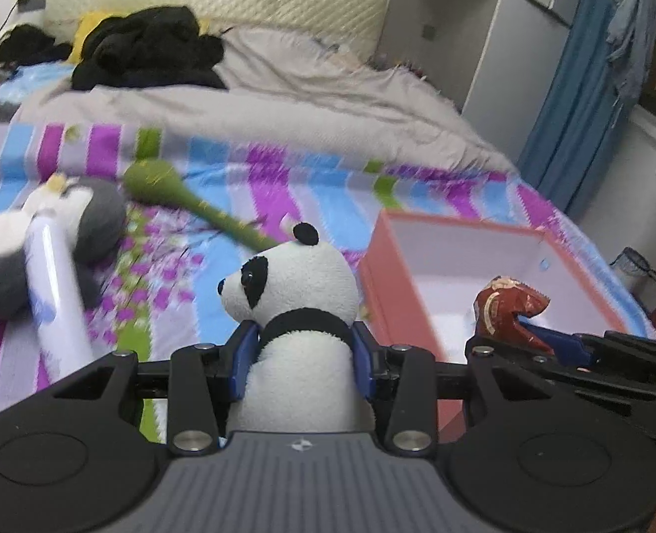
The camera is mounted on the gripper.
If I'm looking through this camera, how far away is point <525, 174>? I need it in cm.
240

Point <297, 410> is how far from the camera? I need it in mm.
100

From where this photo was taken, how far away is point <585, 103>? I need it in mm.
1819

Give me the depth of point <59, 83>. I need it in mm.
771

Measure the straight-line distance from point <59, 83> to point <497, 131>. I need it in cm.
235

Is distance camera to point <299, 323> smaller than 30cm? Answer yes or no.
Yes.

